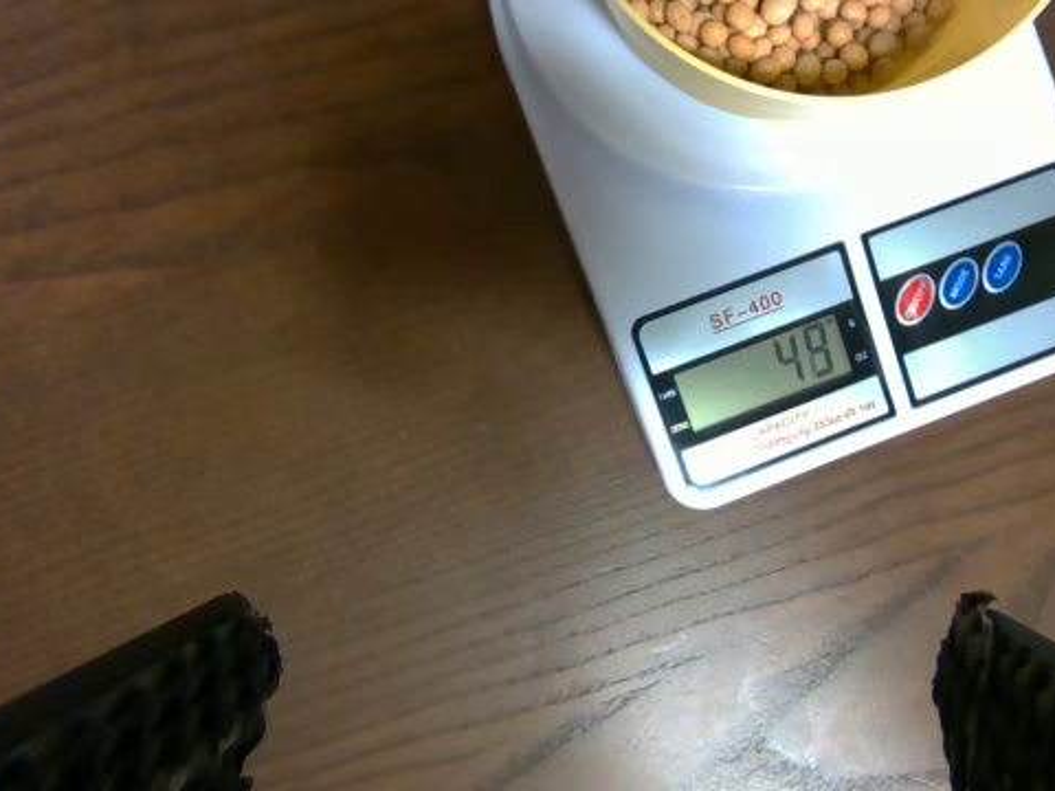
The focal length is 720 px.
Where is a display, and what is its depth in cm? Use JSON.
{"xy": [787, 363], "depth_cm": 21.3}
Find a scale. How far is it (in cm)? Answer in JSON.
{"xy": [845, 264], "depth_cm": 21.0}
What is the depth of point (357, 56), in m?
0.222
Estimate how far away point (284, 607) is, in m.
0.225
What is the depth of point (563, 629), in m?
0.230
